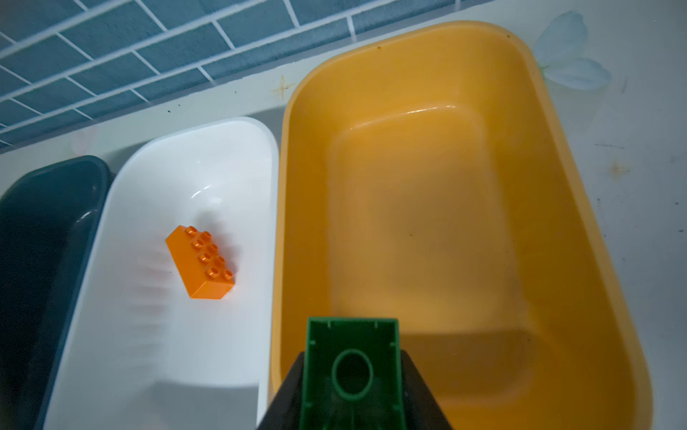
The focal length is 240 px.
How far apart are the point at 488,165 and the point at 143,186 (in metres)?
0.303

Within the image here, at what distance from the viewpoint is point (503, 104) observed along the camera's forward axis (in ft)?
0.554

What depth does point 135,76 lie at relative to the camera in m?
0.345

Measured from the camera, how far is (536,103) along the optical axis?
0.448ft

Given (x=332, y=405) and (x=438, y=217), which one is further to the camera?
(x=438, y=217)

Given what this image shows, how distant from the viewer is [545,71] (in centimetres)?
20.8

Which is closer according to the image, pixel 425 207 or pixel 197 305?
pixel 425 207

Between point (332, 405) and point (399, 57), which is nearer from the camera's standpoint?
point (332, 405)

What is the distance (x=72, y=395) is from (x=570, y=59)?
0.452m

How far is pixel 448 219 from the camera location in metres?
0.189

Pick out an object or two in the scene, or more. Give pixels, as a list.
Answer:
- green brick (351,380)

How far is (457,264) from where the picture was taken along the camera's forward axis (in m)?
0.179

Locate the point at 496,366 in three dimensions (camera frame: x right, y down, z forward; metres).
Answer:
(0.095, 0.086, 0.155)

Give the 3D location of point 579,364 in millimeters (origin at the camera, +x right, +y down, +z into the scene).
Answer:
(115, 65, 120)

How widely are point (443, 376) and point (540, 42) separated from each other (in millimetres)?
276

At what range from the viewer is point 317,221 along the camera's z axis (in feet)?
0.639

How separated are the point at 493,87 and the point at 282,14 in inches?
9.85

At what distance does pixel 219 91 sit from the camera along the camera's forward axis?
1.024ft
